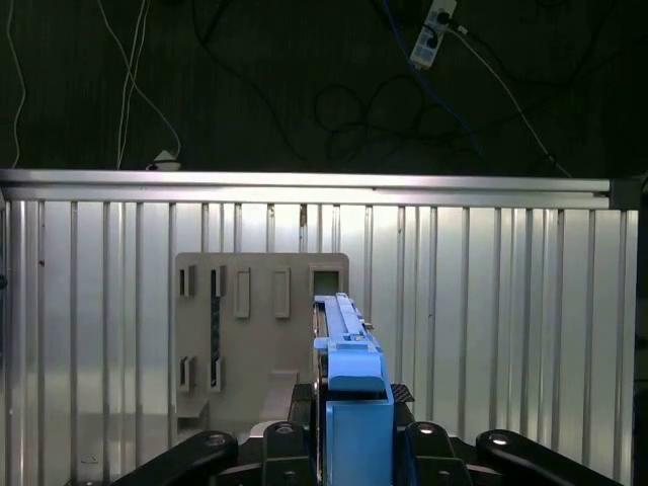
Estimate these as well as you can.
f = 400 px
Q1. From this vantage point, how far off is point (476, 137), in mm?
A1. It's about 1335 mm away.

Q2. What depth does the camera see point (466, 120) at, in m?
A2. The depth is 1.331 m.

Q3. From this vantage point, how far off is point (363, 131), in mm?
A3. Approximately 1326 mm.

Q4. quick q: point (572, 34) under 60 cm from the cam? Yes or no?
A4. no

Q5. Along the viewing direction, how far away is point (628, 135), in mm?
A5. Depth: 1345 mm.

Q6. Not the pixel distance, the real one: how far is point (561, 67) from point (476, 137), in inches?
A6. The distance is about 14.7 in.

